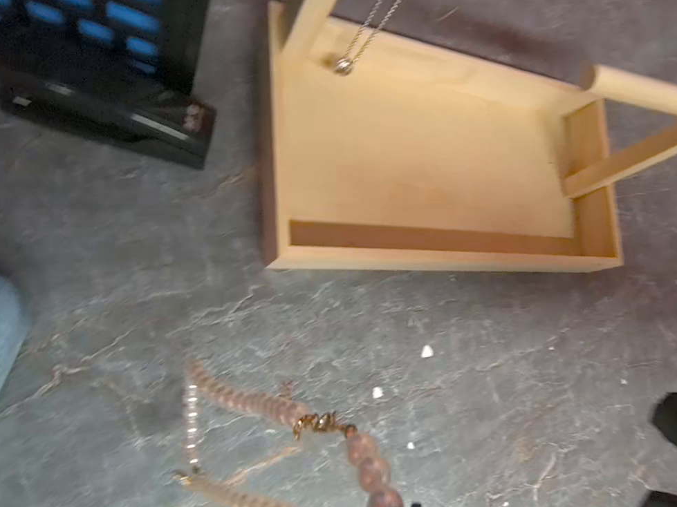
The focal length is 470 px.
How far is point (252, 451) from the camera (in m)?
0.280
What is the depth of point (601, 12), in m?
0.507
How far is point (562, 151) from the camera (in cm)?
44.3
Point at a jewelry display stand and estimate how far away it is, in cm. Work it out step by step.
Location: (441, 161)
Opposite edges: (268, 24), (621, 258)
Span in the image = √((621 − 268)² + (258 − 24)²) = 424 px
Physical span ≈ 32.6 cm
Depth = focal length × physical span ÷ span in the image = 470 × 32.6 ÷ 424 = 36.1 cm
